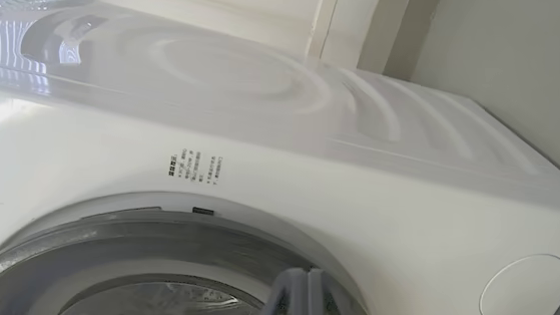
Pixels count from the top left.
Prompt: Depth-wise, which is further back, the spot at pixel (171, 225) or the spot at pixel (362, 284)? Tell me briefly.
Response: The spot at pixel (362, 284) is deeper.

Prompt: Could you estimate how far the white washing machine near (273, 134) is from the camera, in centimeters? Tell me briefly.
Response: It's about 45.9 centimetres away.

Prompt: Along the viewing direction, how far away is the spot at pixel (262, 101), in centimeters? Tell me briefly.
Response: It's roughly 53.1 centimetres from the lens.

